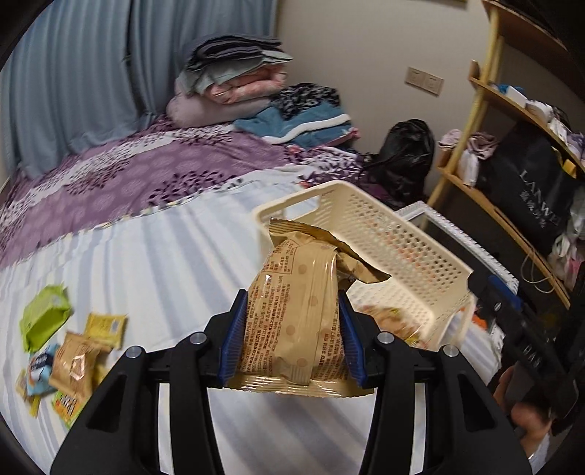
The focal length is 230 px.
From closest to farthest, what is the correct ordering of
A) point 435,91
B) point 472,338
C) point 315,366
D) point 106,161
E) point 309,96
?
point 315,366, point 472,338, point 435,91, point 106,161, point 309,96

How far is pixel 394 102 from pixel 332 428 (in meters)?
1.127

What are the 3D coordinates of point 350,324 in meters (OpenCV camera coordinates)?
(0.025, 0.035, 0.085)

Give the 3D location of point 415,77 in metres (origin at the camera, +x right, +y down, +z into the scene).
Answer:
(0.536, -0.697, 0.664)

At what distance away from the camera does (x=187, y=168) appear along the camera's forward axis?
2.390 ft

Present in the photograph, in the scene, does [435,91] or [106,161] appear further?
[106,161]

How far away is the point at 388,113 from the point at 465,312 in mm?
976

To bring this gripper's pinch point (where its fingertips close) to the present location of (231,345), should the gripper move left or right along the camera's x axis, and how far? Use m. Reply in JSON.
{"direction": "left", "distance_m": 0.021}

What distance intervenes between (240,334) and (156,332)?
238 millimetres

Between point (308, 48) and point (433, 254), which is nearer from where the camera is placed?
point (433, 254)

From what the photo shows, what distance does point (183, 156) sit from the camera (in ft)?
2.596

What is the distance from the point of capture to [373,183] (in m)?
0.811

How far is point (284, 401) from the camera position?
203mm

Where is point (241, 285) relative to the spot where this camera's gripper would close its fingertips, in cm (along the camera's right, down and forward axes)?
(-7.1, 3.2, 18.6)

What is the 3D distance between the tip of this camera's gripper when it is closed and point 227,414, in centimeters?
17.7

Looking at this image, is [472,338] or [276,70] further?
[276,70]

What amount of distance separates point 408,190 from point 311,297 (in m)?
0.755

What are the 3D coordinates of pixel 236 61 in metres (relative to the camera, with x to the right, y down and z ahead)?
(-0.267, -0.879, 0.826)

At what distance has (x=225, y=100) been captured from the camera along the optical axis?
0.964m

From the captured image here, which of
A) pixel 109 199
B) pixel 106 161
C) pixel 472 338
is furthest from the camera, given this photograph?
pixel 106 161

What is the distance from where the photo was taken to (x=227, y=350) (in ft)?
0.228

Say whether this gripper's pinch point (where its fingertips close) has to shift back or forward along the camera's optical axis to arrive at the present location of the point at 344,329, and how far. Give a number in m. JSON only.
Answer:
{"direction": "back", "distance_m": 0.044}

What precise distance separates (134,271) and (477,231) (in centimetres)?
110.2

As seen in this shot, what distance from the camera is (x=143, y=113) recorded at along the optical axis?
3.095 ft

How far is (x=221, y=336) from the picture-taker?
75 mm

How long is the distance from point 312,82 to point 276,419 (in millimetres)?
1475

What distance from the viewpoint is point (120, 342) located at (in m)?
0.214
